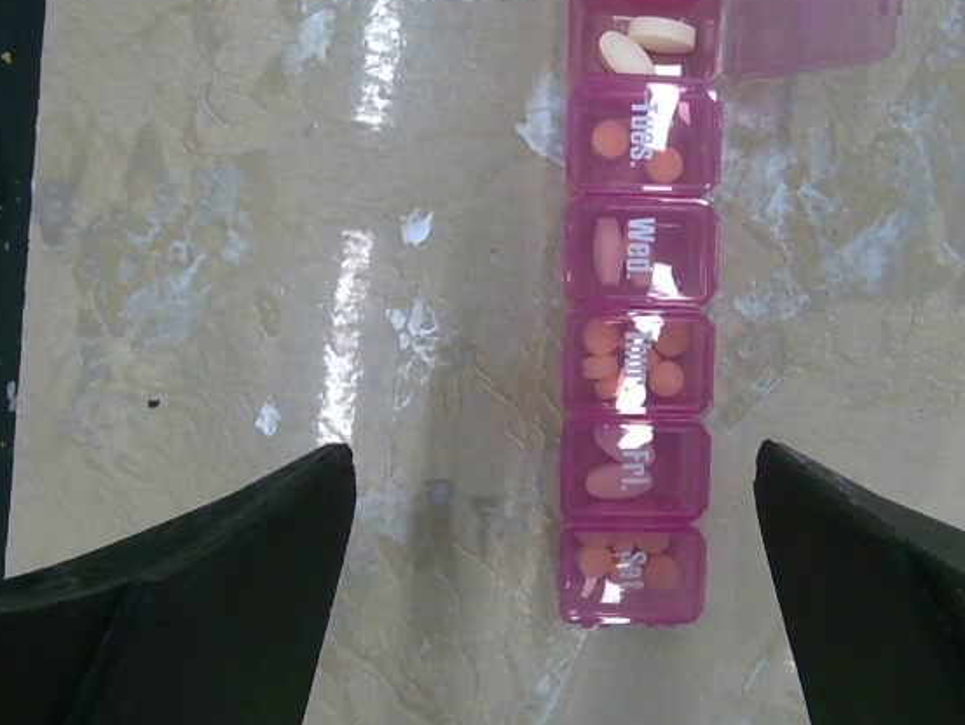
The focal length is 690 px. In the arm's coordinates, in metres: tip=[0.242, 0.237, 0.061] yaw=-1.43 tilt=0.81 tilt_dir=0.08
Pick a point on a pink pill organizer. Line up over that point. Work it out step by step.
Pink pill organizer: at (815, 11)
Going straight down, the gripper lands at: (543, 424)
Gap right in the picture ≈ 0.063 m
Gap up in the picture ≈ 0.104 m
Picture right, in the arm's axes = (cos(yaw), sin(yaw)) = (cos(-1.43), sin(-1.43)) = (0.140, -0.990)
Picture up, in the arm's axes = (-sin(yaw), cos(yaw)) = (0.990, 0.140)
Move = gap right × picture right + gap up × picture up = 0.063 × (0.140, -0.990) + 0.104 × (0.990, 0.140) = (0.112, -0.048) m
Goal = tip + move = (0.242, 0.237) + (0.112, -0.048) = (0.354, 0.189) m
Distance to move = √(0.112² + (-0.048)²) = 0.122 m
Lined up before moving (within 0.02 m)? 0.122 ≥ 0.02, so no
